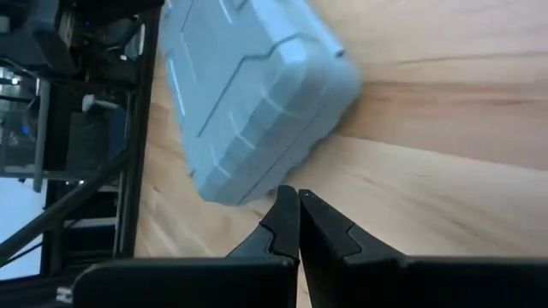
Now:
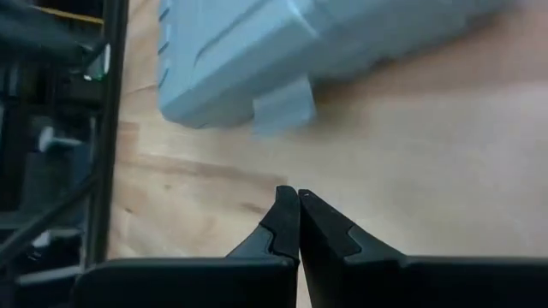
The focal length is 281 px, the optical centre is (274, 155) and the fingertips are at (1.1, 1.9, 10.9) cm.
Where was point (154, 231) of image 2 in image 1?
[177, 215]
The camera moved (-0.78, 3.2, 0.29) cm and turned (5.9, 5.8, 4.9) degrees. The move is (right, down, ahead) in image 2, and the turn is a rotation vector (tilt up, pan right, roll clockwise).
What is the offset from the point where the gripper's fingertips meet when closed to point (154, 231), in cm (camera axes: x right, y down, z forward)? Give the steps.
Match in image 1: (177, 215)
Lens distortion: small
Corrected for the turn = (177, 215) rotated by (-5.9, -5.8, -4.9) degrees = (148, 259)
Parallax in y = 259 - 231 = 28 px
Pixels from centre = 259 - 155 = 104 px
Depth = (focal length * move down - pixels from centre * move ahead) / parallax = (281 * 3.2 - 104 * 0.29) / 28 = (899.2 - 30.16) / 28 = 869.04 / 28 = 31.0 cm
Right of the camera: about -13.4 cm
Down from the camera: about 8.5 cm
From the fingertips = (right, down, depth) - fingertips = (-13.4, 8.5, 31.0) - (1.1, 1.9, 10.9) = (-14.5, 6.6, 20.1) cm
Would the fingertips close on that exact spot? no
